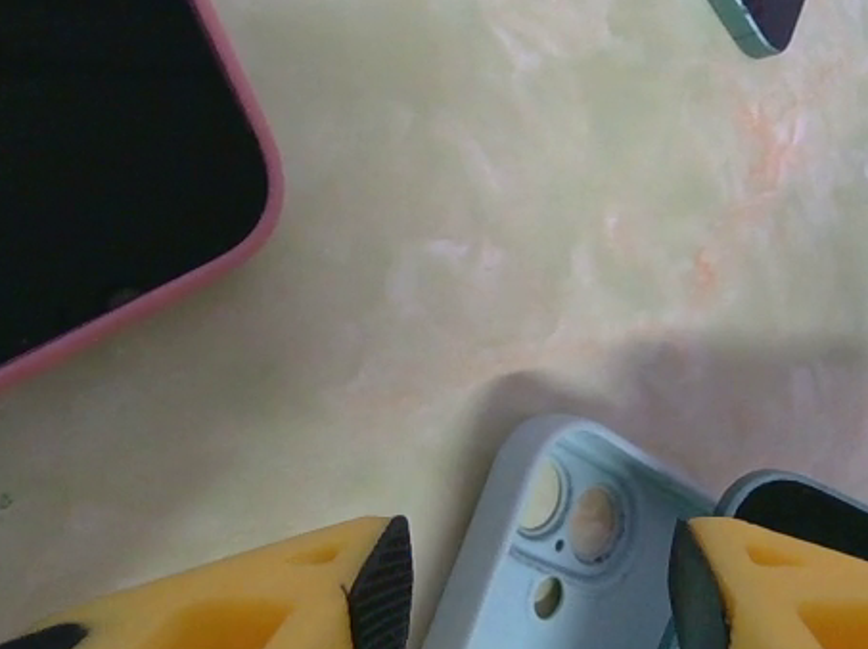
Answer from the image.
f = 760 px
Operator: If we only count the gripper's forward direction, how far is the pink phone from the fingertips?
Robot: Approximately 1.4 centimeters
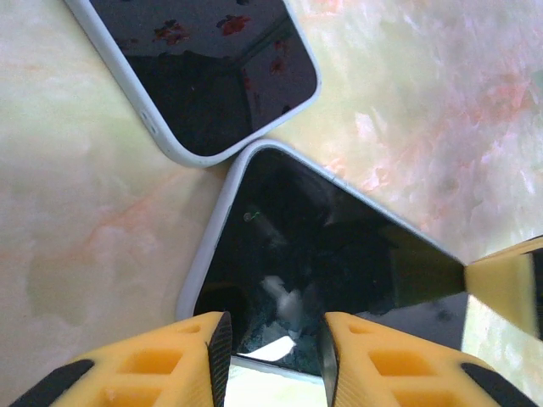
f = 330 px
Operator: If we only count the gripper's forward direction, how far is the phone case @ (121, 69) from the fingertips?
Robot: Approximately 3.3 centimeters
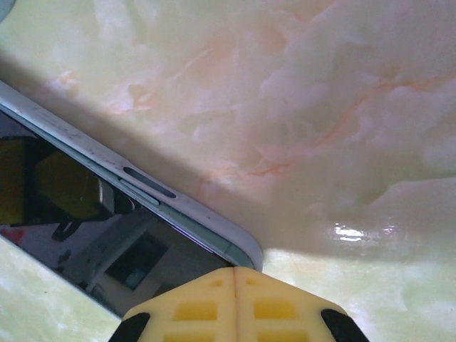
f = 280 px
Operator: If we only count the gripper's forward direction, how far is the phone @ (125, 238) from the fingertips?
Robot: Approximately 1.5 centimeters
